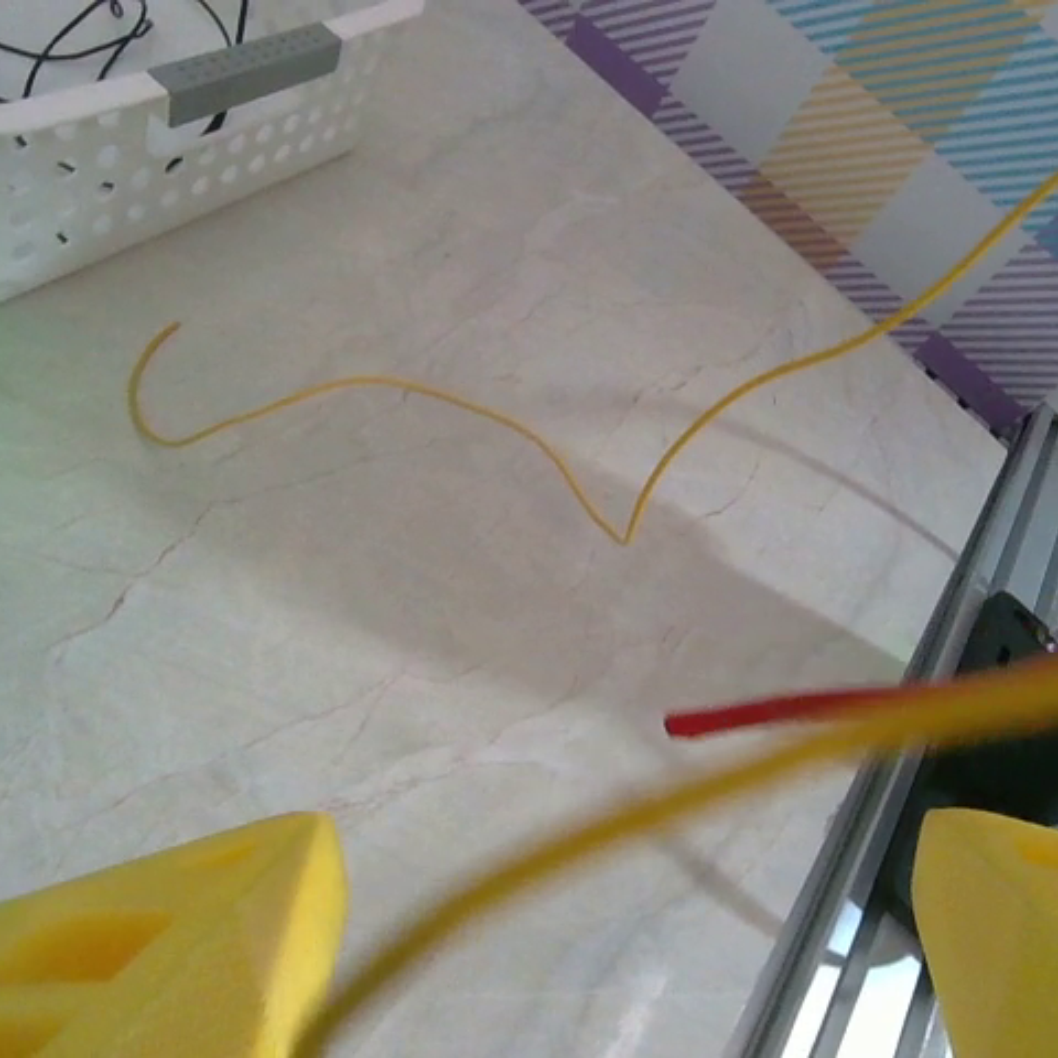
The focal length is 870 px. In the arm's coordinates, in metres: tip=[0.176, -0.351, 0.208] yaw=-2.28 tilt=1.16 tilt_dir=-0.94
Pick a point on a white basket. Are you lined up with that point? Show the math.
White basket: at (54, 181)
Going straight down, the gripper lands at: (304, 1052)
Error right in the picture ≈ -0.134 m
Error up in the picture ≈ 0.221 m
Picture right, in the arm's axes = (cos(yaw), sin(yaw)) = (cos(-2.28), sin(-2.28)) = (-0.651, -0.759)
Picture up, in the arm's axes = (-sin(yaw), cos(yaw)) = (0.759, -0.651)
Move = error right * picture right + error up * picture up = -0.134 * (-0.651, -0.759) + 0.221 * (0.759, -0.651) = (0.255, -0.042) m
New position = tip + move = (0.176, -0.351) + (0.255, -0.042) = (0.431, -0.393) m
Length of the move = sqrt(0.255^2 + (-0.042)^2) = 0.258 m
Lined up (within 0.02 m)? 0.258 >= 0.02, so no
